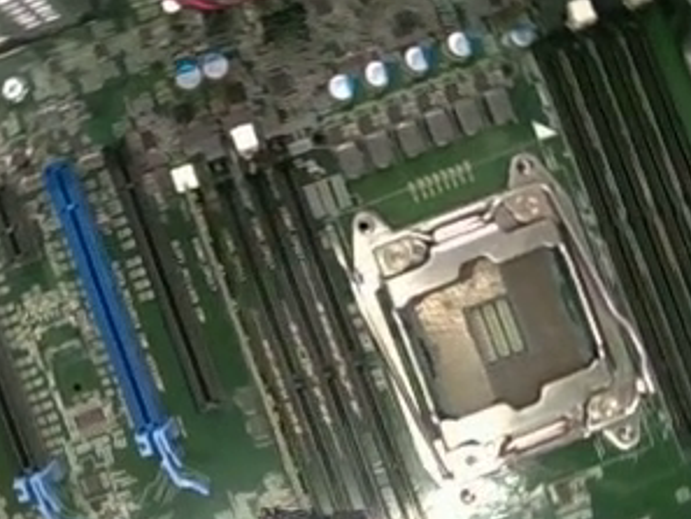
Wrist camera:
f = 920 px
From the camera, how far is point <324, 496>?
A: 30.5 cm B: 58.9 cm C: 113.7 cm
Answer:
A
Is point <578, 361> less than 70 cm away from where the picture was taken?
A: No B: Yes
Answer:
B
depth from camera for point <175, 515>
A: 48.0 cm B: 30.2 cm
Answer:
B
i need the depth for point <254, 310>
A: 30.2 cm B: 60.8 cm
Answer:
A
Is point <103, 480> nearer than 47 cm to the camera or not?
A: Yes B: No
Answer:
A
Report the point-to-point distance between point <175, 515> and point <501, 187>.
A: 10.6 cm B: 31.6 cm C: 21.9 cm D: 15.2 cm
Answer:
D
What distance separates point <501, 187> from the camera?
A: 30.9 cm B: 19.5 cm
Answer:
A
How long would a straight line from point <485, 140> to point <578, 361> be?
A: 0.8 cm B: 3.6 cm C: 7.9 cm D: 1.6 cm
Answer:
C
